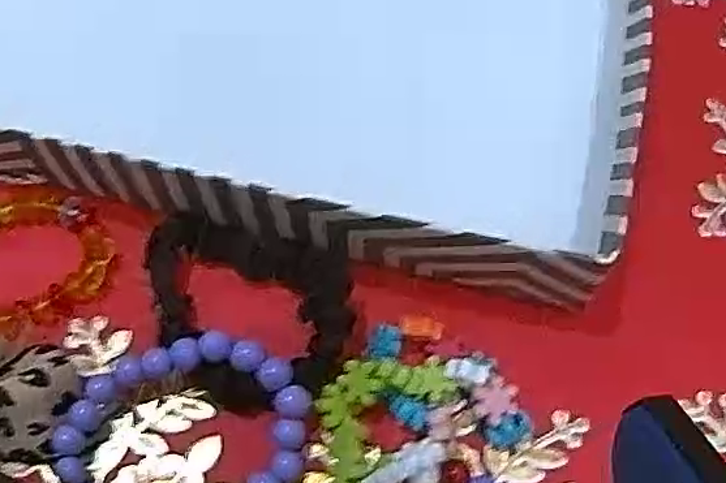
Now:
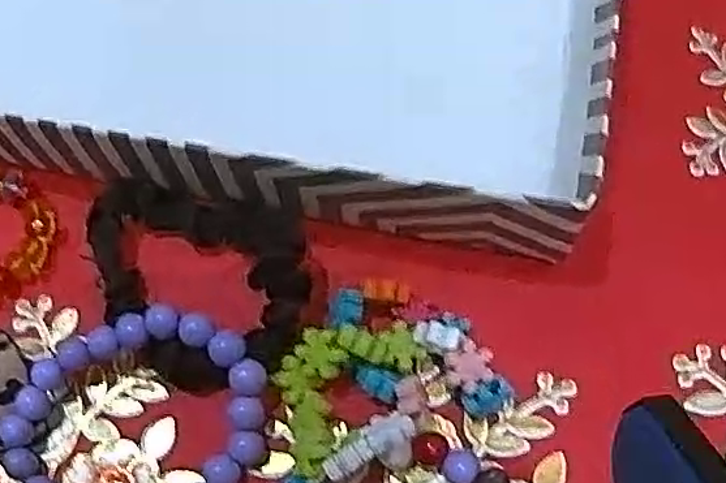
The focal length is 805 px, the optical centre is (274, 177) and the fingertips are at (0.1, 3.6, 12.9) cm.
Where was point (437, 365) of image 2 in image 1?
[465, 398]
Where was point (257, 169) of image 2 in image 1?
[311, 212]
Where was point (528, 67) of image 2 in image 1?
[559, 127]
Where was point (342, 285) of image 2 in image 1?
[382, 322]
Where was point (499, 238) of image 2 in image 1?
[527, 287]
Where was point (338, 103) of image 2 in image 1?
[382, 153]
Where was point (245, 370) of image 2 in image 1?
[291, 395]
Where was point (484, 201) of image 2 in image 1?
[516, 251]
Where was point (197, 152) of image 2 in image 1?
[257, 192]
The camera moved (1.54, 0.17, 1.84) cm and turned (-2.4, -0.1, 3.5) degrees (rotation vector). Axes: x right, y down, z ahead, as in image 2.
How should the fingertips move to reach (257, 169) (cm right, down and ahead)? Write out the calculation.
Same point in image 1: (311, 212)
Lens distortion: small
Without the rotation = (311, 212) rotated by (2.4, 0.1, -3.5) degrees = (313, 176)
Shift in x = 313 - 257 = 56 px
Pixels from centre = 313 - 274 = 39 px
Depth = (focal length · move right - pixels from centre · move ahead) / shift = (805 · 1.54 - 39 · 1.84) / 56 = (1239.7 - 71.76) / 56 = 1167.94 / 56 = 20.9 cm
Right of the camera = (x - centre x) · depth / focal length = (257 - 274) · 20.9 / 805 = -0.4 cm
Down from the camera = (y - centre y) · depth / focal length = (169 - 177) · 20.9 / 805 = -0.2 cm
From the fingertips = (right, down, depth) - fingertips = (-0.4, -0.2, 20.9) - (0.1, 3.6, 12.9) = (-0.5, -3.8, 8.0) cm
Between the fingers? no
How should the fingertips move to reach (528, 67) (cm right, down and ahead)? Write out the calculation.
Same point in image 1: (559, 127)
Lens distortion: too large to triangulate
Depth by eye ≈ 24.2 cm
Right of the camera ≈ 8.0 cm
Down from the camera ≈ -3.5 cm
From the fingertips = (right, down, depth) - fingertips = (8.0, -3.5, 24.2) - (0.1, 3.6, 12.9) = (7.9, -7.1, 11.3) cm
Between the fingers? no
